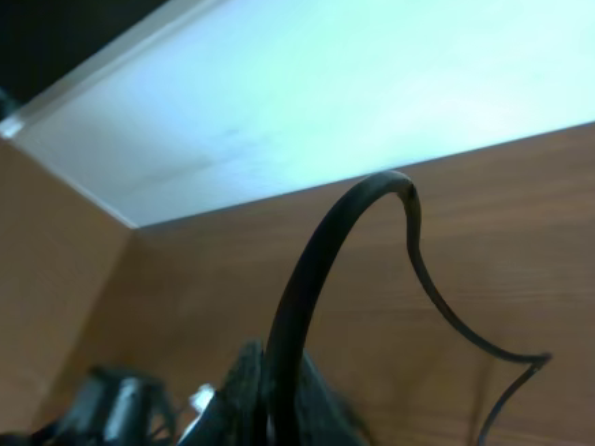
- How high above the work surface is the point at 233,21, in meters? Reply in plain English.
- Relative to the work surface, the height of the point at 233,21 is 0.330 m.
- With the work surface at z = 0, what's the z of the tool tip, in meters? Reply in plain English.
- To bring its tips level with the work surface, the hand must descend 0.422 m.
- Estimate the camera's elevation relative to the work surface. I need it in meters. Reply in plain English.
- The lens's height over the work surface is 0.496 m.
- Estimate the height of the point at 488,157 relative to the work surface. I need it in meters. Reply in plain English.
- Measured up from the work surface, the point at 488,157 is at 0.000 m.
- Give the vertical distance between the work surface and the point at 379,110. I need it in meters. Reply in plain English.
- Relative to the work surface, the height of the point at 379,110 is 0.118 m.
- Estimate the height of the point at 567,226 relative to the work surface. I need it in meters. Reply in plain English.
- Relative to the work surface, the height of the point at 567,226 is 0.000 m.
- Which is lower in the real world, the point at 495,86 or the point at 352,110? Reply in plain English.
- The one that's lower is the point at 495,86.
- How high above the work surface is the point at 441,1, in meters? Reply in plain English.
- Measured up from the work surface, the point at 441,1 is at 0.237 m.
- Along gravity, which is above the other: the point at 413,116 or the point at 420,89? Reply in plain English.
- Of the point at 413,116 and the point at 420,89, the point at 420,89 is higher.
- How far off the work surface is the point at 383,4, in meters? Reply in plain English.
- Relative to the work surface, the height of the point at 383,4 is 0.262 m.
